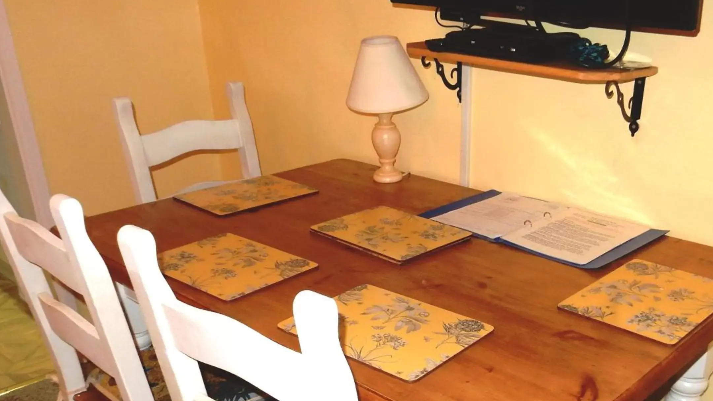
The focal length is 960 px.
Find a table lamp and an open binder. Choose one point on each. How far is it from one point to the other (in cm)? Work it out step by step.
Table lamp: at (385, 96), depth: about 199.4 cm
Open binder: at (547, 228), depth: about 188.5 cm
Offset across the image: about 43.6 cm
Depth offset = 199.4 - 188.5 = 10.9 cm
Straight-line distance = sqrt(offset across the image^2 + depth offset^2) = sqrt(43.6^2 + 10.9^2) = 44.9 cm
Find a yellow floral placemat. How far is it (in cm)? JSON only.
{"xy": [399, 331], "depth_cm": 148.9}
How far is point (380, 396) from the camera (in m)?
1.36
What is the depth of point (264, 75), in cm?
259.0
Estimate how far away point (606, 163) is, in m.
1.93
